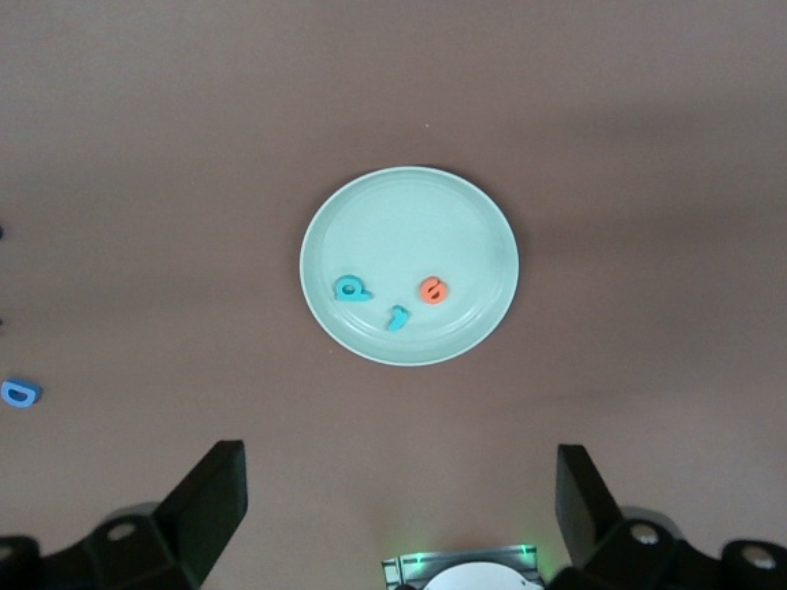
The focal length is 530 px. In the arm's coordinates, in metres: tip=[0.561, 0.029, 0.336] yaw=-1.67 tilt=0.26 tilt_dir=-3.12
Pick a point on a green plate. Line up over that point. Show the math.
Green plate: at (409, 227)
Where the gripper would land: (412, 192)
Offset right in the picture ≈ -0.004 m
Offset up in the picture ≈ -0.034 m
Picture right, in the arm's axes = (cos(yaw), sin(yaw)) = (cos(-1.67), sin(-1.67)) = (-0.099, -0.995)
Picture up, in the arm's axes = (-sin(yaw), cos(yaw)) = (0.995, -0.099)
Move = offset right × picture right + offset up × picture up = -0.004 × (-0.099, -0.995) + (-0.034) × (0.995, -0.099) = (-0.033, 0.007) m
Target = tip + move = (0.561, 0.029) + (-0.033, 0.007) = (0.528, 0.036) m
Length of the move = √((-0.033)² + 0.007²) = 0.034 m
Lined up before the move (within 0.02 m)? 0.034 ≥ 0.02, so no
